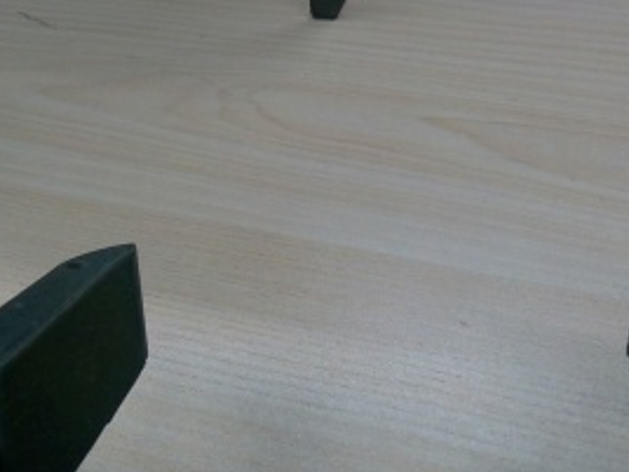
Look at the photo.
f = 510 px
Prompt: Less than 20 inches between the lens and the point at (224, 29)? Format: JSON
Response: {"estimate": true}

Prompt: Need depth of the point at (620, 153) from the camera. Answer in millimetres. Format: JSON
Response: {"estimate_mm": 226}

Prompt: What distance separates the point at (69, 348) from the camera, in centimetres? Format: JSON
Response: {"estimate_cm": 7.1}

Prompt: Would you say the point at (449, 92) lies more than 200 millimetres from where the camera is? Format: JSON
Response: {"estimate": true}

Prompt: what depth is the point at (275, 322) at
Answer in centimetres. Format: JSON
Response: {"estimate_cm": 17.6}

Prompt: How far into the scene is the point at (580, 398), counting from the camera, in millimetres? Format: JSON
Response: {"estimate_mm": 152}

